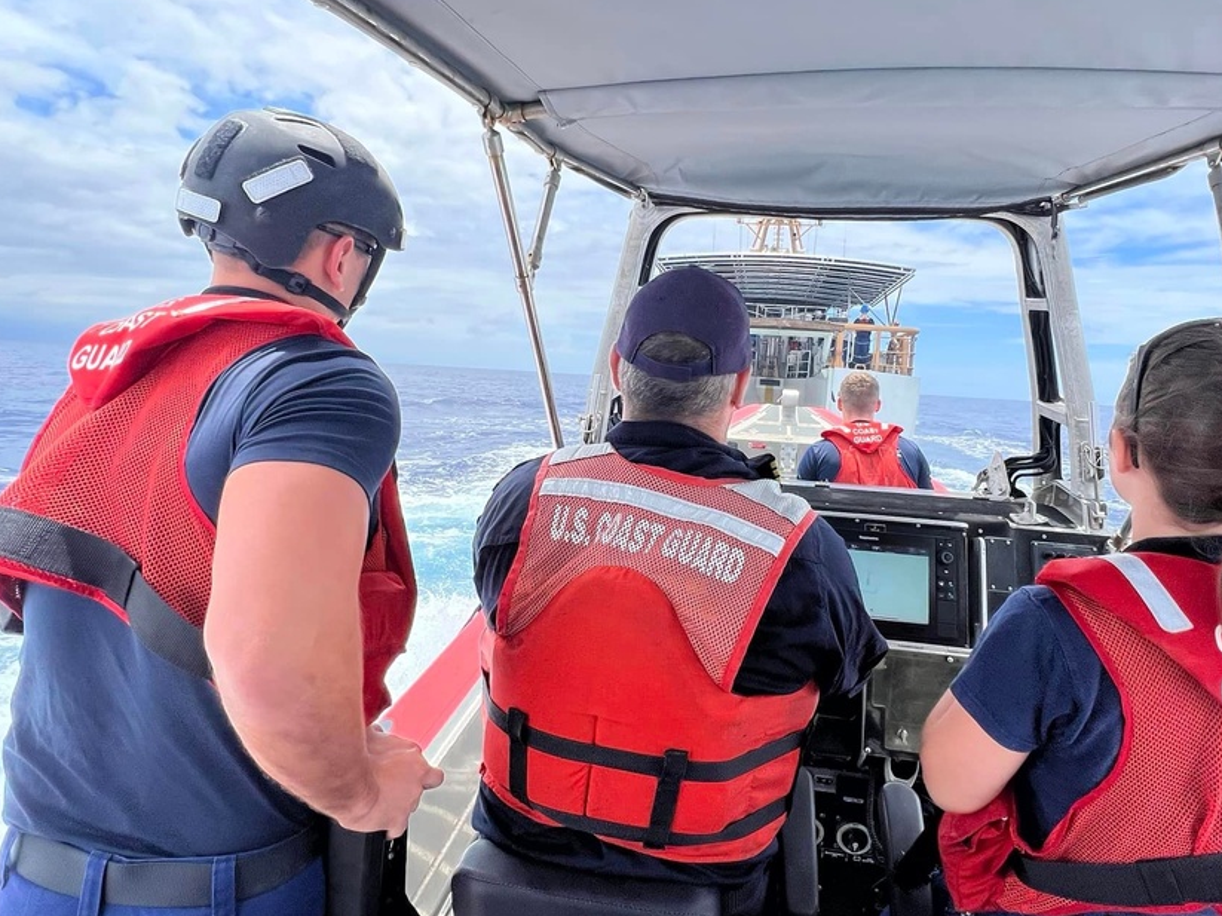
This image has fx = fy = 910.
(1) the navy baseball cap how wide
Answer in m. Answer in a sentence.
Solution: The physical width of the navy baseball cap comes out to 0.178 metres.
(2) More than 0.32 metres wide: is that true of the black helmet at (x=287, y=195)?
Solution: No
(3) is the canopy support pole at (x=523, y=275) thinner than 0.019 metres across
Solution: No
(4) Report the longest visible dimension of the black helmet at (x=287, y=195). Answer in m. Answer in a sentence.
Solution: The maximum extent of the black helmet at (x=287, y=195) is roughly 0.260 metres.
